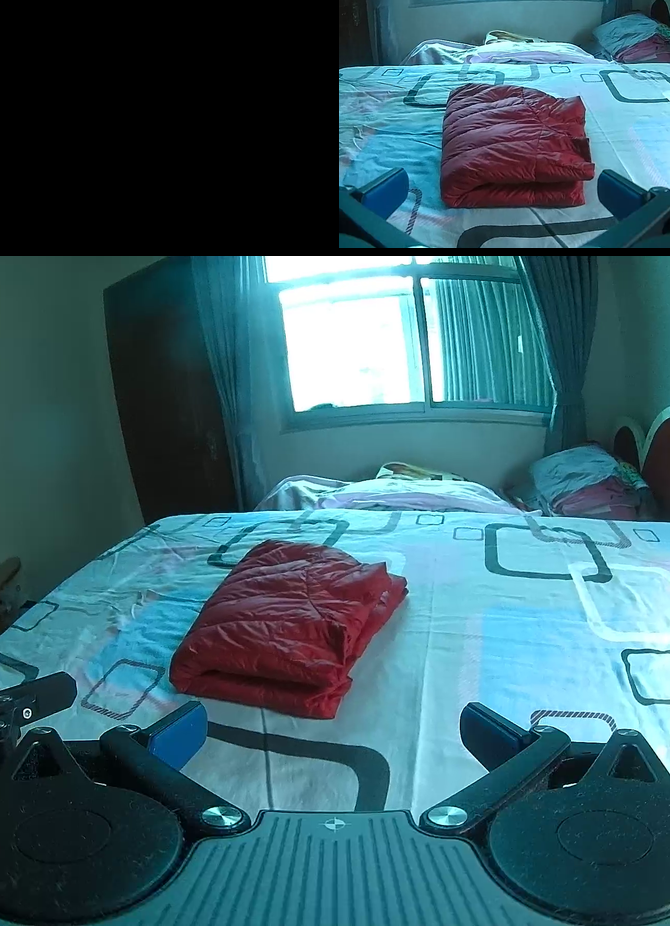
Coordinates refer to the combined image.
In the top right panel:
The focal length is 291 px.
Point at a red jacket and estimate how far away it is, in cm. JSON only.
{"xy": [515, 145], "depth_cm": 34.9}
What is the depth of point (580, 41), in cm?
226.0
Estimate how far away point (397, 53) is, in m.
2.15
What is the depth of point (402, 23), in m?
2.13
